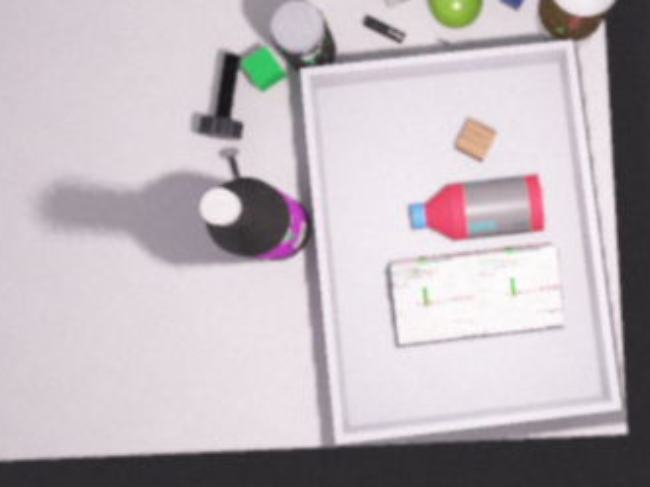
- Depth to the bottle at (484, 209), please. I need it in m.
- Depth: 1.068 m.
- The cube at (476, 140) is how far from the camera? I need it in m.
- Approximately 1.101 m.
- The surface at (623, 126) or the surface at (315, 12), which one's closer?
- The closer one is the surface at (315, 12).
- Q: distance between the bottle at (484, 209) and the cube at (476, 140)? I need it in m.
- Looks like 0.085 m.
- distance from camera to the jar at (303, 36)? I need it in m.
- About 1.047 m from the camera.
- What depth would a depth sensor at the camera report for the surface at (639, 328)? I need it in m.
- It's roughly 2.017 m from the lens.
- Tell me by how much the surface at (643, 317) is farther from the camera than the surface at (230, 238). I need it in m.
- 1.073 m more distance.
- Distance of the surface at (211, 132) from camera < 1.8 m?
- Yes
